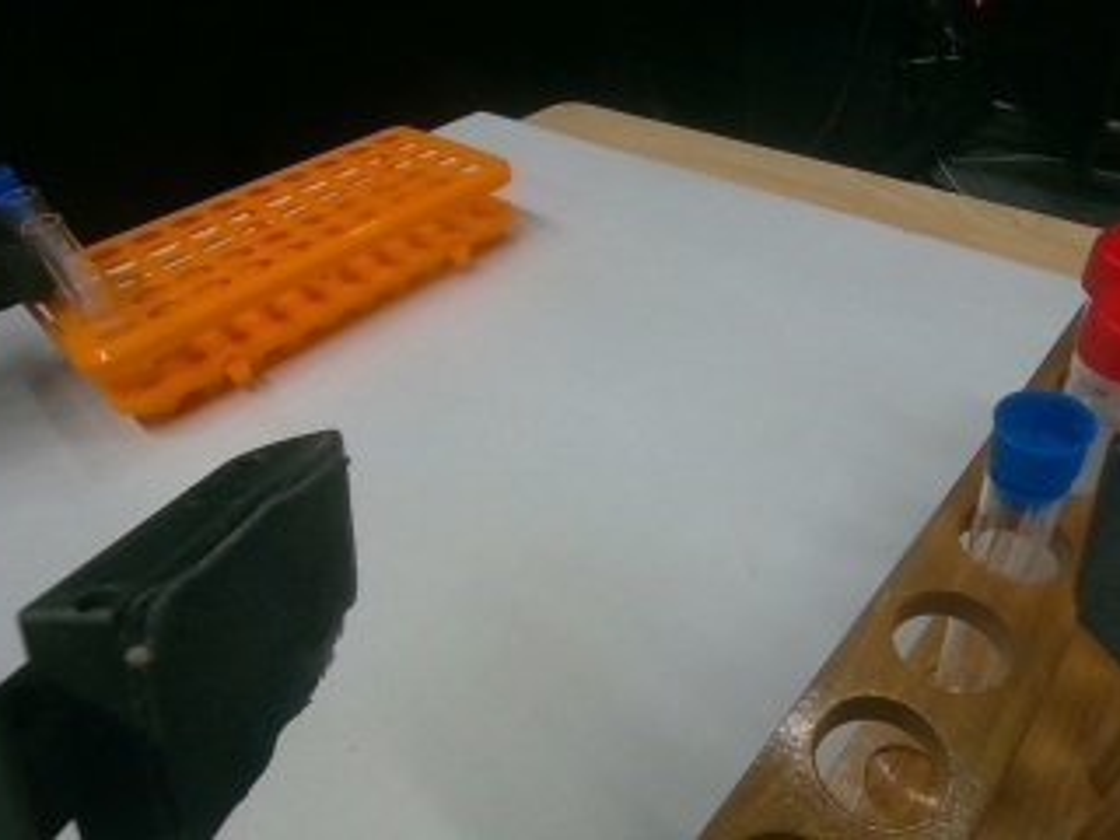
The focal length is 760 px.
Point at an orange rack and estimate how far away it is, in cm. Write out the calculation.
Pixel: (236, 278)
Edges: (68, 357), (510, 170)
Span in the image = √((510 − 68)² + (357 − 170)²) = 480 px
Physical span ≈ 23.7 cm
Depth = focal length × physical span ÷ span in the image = 760 × 23.7 ÷ 480 = 37.5 cm
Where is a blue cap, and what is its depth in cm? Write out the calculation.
Pixel: (1041, 418)
Edges: (1035, 504), (1049, 393)
Span in the image = √((1049 − 1035)² + (504 − 393)²) = 112 px
Physical span ≈ 2.0 cm
Depth = focal length × physical span ÷ span in the image = 760 × 2.0 ÷ 112 = 13.6 cm
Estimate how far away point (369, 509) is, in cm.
30.8
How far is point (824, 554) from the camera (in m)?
0.268
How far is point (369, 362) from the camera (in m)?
0.387
